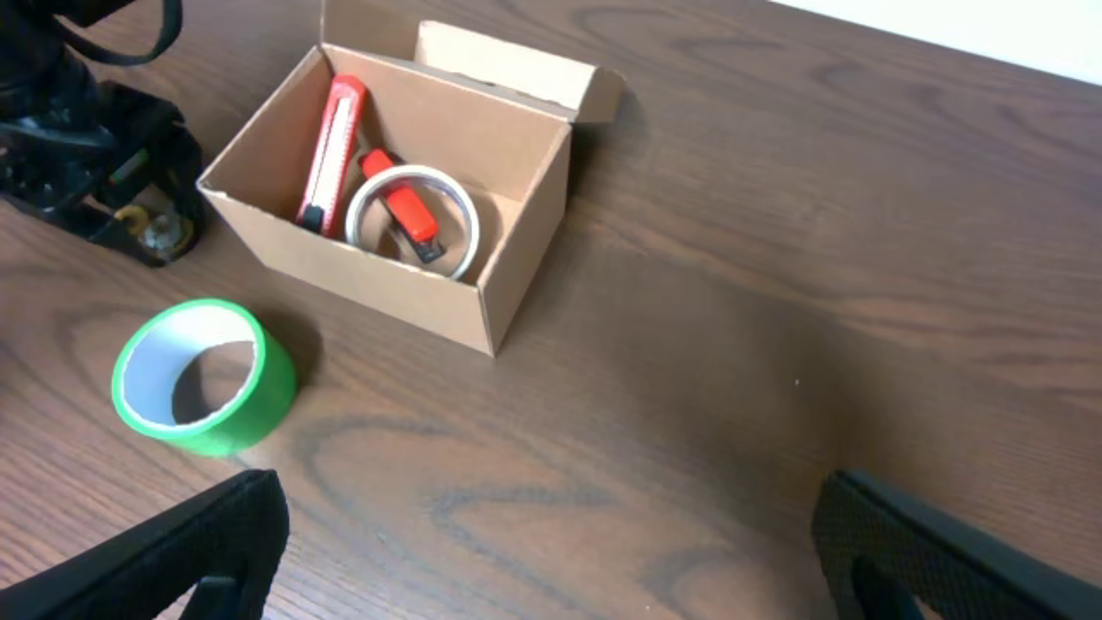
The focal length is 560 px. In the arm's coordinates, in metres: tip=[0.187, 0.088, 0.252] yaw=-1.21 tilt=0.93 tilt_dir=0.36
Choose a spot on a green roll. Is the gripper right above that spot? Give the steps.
Green roll: pixel (204, 324)
Going straight down, the gripper lands at: (545, 585)
Offset right in the picture: about -0.228 m
Offset up in the picture: about 0.150 m
Picture right, in the arm's axes = (cos(yaw), sin(yaw)) = (cos(-1.21), sin(-1.21)) = (0.353, -0.936)
Picture up, in the arm's axes = (-sin(yaw), cos(yaw)) = (0.936, 0.353)
Move = offset right * picture right + offset up * picture up = -0.228 * (0.353, -0.936) + 0.150 * (0.936, 0.353) = (0.060, 0.266) m
Target = tip + move = (0.187, 0.088) + (0.060, 0.266) = (0.247, 0.354) m
Length of the move = sqrt(0.060^2 + 0.266^2) = 0.273 m
Lined up (within 0.02 m)? 0.273 >= 0.02, so no
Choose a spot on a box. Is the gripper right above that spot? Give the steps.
Box: pixel (476, 104)
Going straight down, the gripper lands at: (545, 585)
Offset right in the picture: about -0.050 m
Offset up in the picture: about 0.289 m
Picture right, in the arm's axes = (cos(yaw), sin(yaw)) = (cos(-1.21), sin(-1.21)) = (0.353, -0.936)
Picture up, in the arm's axes = (-sin(yaw), cos(yaw)) = (0.936, 0.353)
Move = offset right * picture right + offset up * picture up = -0.050 * (0.353, -0.936) + 0.289 * (0.936, 0.353) = (0.253, 0.149) m
Target = tip + move = (0.187, 0.088) + (0.253, 0.149) = (0.440, 0.237) m
Length of the move = sqrt(0.253^2 + 0.149^2) = 0.294 m
Lined up (within 0.02 m)? 0.294 >= 0.02, so no
